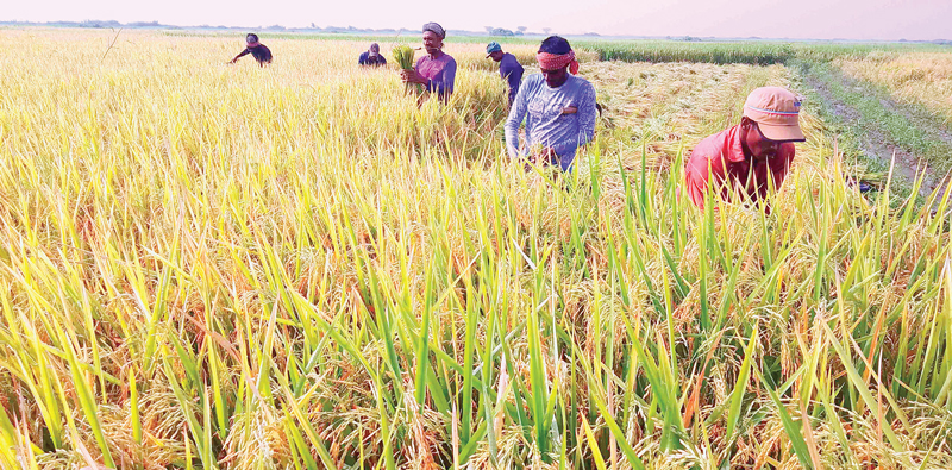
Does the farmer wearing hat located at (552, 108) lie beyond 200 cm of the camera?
yes
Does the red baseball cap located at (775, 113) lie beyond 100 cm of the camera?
yes
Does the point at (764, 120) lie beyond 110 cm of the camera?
yes
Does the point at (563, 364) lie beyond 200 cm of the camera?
no
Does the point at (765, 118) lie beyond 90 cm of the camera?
yes
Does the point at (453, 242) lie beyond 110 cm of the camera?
yes
